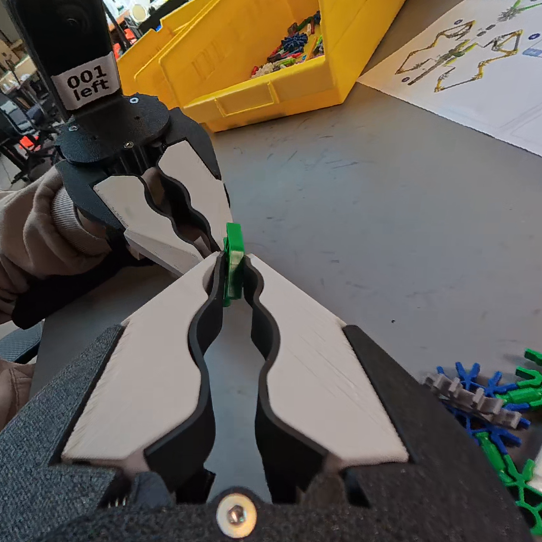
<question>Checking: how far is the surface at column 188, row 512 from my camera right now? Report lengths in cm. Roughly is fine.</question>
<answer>Approximately 5 centimeters.</answer>
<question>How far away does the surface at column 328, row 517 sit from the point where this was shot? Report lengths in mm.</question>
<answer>Approximately 50 millimeters.</answer>
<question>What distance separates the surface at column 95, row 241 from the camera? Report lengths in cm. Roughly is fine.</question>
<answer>Approximately 31 centimeters.</answer>
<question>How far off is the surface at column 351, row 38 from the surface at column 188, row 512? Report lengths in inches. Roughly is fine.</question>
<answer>Approximately 16 inches.</answer>
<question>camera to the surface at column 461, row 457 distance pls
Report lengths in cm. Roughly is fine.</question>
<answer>Approximately 7 centimeters.</answer>
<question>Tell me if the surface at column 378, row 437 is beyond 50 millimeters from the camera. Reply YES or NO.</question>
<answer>YES.</answer>
